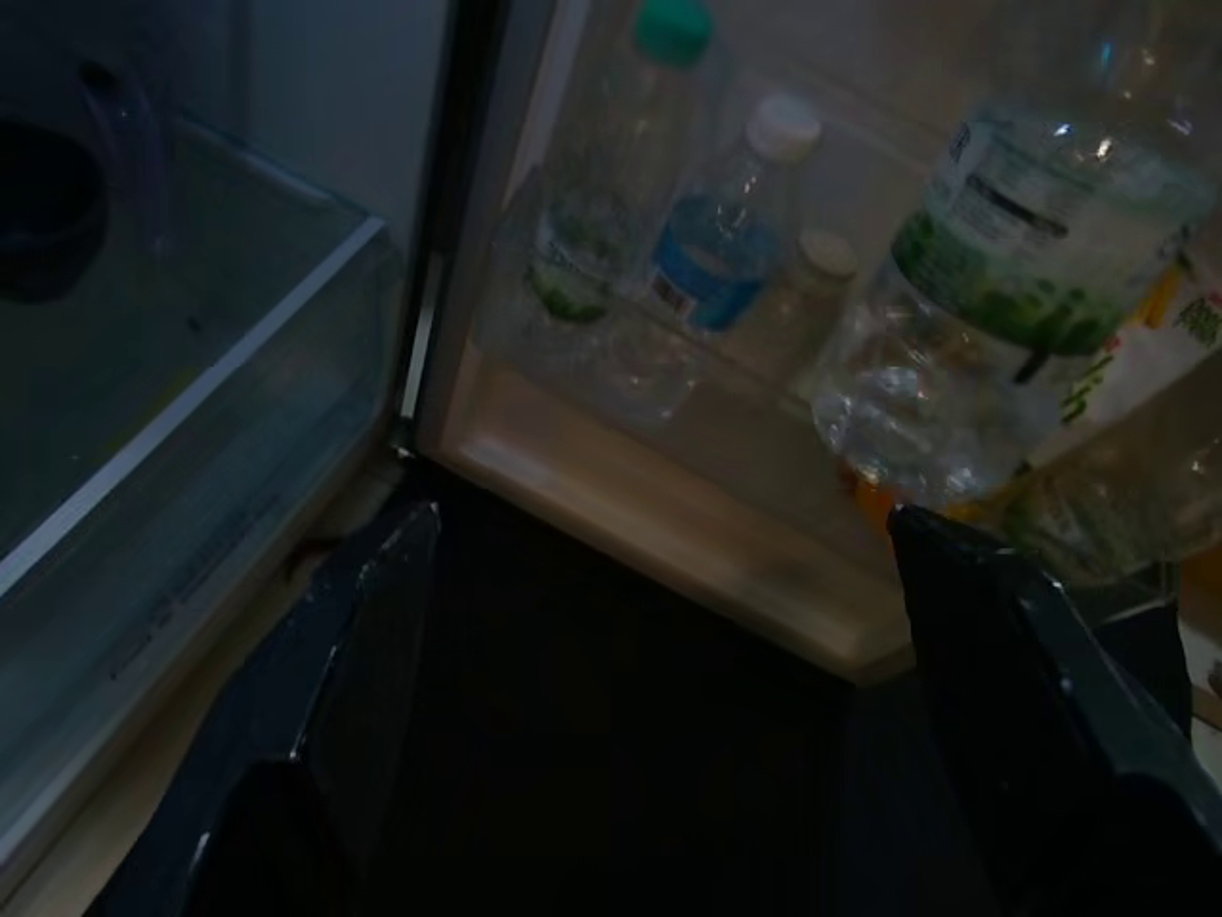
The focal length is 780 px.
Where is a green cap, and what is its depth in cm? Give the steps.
Location: (673, 33)
Edges: (634, 33), (711, 33)
Span in pixels = 711 − 634 = 77 px
Physical span ≈ 3.1 cm
Depth = focal length × physical span ÷ span in pixels = 780 × 3.1 ÷ 77 = 31.4 cm
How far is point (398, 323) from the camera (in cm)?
60.4
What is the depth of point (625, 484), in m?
0.670
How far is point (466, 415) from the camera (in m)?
0.662
